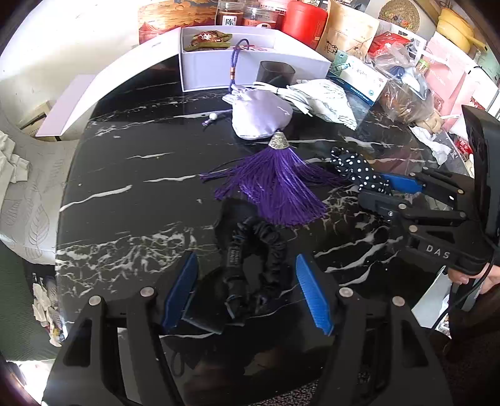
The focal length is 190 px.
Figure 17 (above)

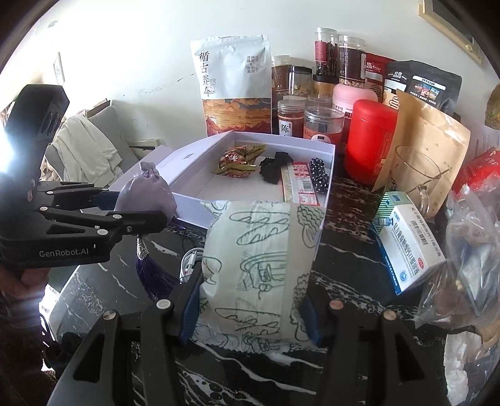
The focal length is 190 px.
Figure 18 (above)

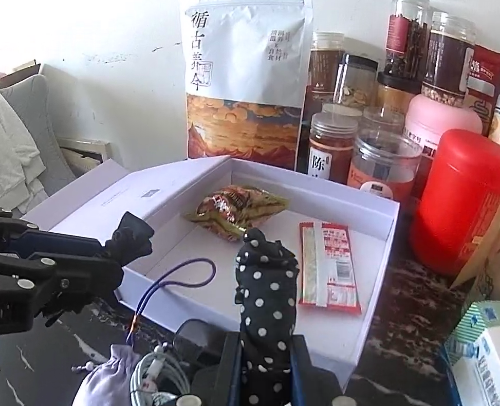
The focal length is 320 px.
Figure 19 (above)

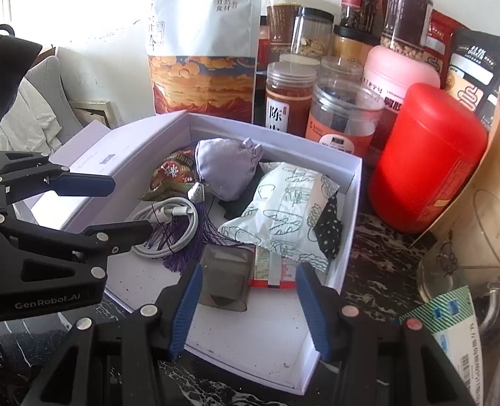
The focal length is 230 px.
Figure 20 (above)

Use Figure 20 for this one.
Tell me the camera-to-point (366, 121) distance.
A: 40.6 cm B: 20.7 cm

B

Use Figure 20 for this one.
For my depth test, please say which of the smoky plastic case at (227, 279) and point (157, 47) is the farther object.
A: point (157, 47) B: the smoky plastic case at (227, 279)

A

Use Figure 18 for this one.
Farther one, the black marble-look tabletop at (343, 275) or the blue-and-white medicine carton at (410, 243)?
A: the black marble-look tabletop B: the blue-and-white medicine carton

A

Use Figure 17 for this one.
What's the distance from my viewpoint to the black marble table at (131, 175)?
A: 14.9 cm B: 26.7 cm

A

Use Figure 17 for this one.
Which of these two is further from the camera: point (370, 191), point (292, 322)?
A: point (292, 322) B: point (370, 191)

B

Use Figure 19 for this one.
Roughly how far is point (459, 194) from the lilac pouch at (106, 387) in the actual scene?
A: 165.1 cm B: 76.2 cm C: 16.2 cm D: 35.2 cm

D

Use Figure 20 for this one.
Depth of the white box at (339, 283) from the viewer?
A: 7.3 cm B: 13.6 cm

B

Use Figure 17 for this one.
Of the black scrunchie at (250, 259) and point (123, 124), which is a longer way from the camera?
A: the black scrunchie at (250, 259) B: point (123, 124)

B

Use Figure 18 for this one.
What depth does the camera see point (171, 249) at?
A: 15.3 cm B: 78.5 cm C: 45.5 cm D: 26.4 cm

D

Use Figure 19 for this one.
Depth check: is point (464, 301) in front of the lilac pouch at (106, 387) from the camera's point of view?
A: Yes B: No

B

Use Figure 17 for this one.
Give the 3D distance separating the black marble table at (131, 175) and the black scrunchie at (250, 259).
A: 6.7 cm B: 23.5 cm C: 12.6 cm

C

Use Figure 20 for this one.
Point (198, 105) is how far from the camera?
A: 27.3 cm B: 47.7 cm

A

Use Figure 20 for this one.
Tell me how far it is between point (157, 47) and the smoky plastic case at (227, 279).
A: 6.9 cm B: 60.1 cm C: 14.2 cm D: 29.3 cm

D

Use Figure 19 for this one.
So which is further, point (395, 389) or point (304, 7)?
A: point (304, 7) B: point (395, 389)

A

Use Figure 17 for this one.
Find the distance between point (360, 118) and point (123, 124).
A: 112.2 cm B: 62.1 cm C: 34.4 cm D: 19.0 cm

C

